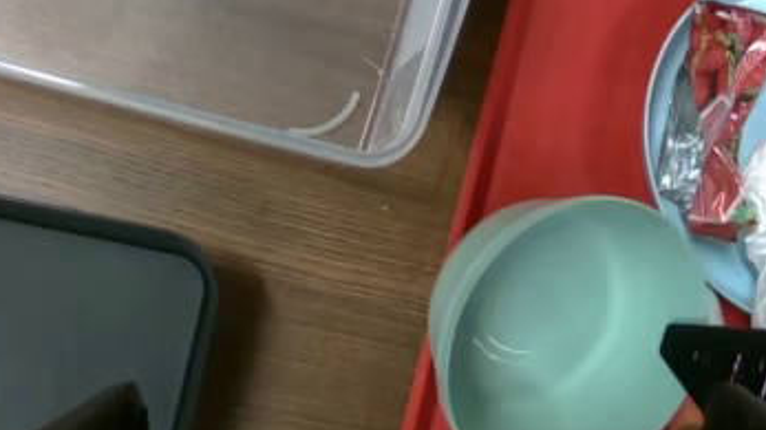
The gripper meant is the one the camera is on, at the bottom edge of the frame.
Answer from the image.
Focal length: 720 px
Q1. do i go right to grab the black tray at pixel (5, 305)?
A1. No

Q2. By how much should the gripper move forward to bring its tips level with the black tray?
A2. It's 17.1 centimeters.

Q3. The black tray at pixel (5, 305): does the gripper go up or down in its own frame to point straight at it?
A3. Move the gripper down.

